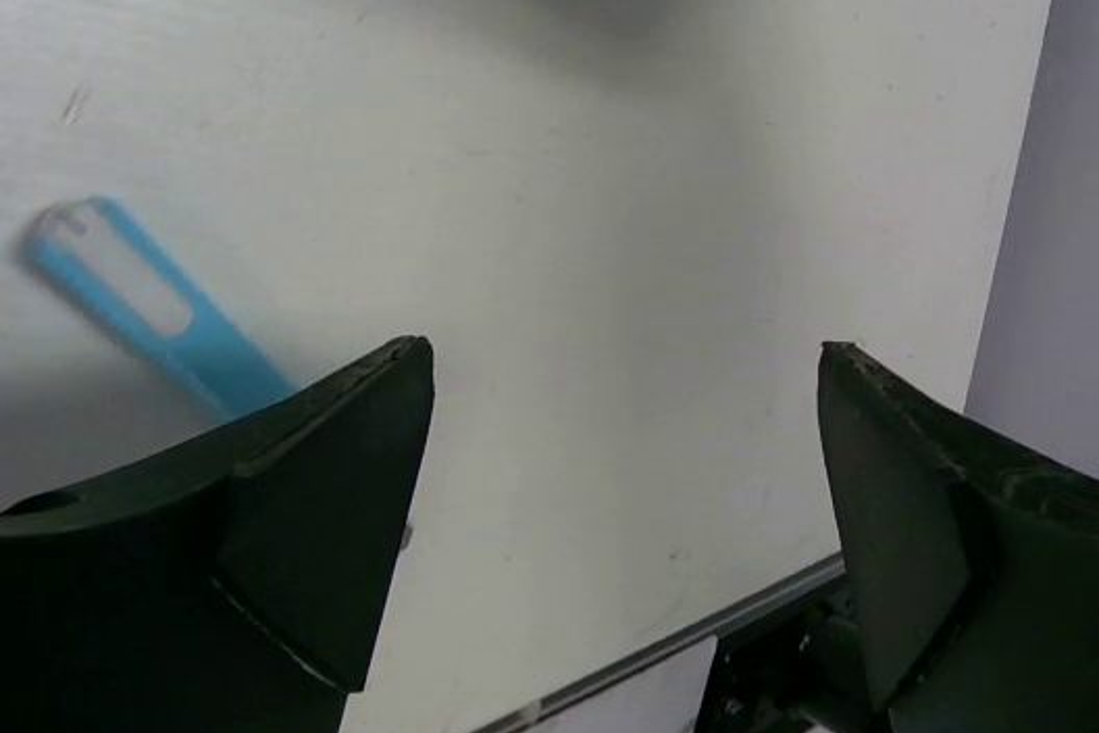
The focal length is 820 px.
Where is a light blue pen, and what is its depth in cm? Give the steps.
Location: (86, 246)
Edge pixels: (127, 344), (190, 281)
Span in the image = √((190 − 127)² + (344 − 281)²) = 89 px
Physical span ≈ 1.9 cm
Distance = focal length × physical span / span in the image = 820 × 1.9 / 89 = 17.5 cm
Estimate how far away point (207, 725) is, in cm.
7.8
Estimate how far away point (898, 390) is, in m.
0.115
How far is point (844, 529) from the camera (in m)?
0.129
